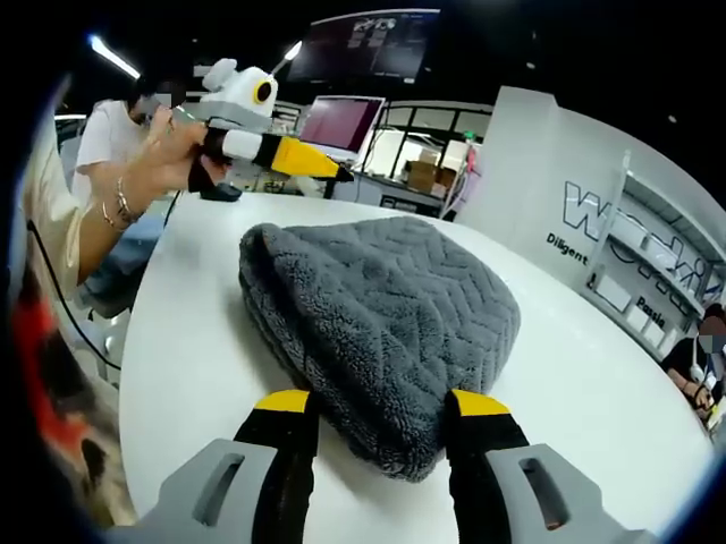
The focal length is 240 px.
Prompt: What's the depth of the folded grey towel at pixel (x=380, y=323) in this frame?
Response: It's roughly 11.4 cm from the lens.

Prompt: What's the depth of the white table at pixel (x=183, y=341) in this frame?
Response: It's roughly 12.2 cm from the lens.

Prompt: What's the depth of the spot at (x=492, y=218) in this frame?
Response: It's roughly 238.1 cm from the lens.

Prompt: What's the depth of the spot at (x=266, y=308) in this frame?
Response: It's roughly 13.2 cm from the lens.

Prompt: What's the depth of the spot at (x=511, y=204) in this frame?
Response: It's roughly 223.3 cm from the lens.

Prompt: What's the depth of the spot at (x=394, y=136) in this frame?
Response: It's roughly 404.3 cm from the lens.

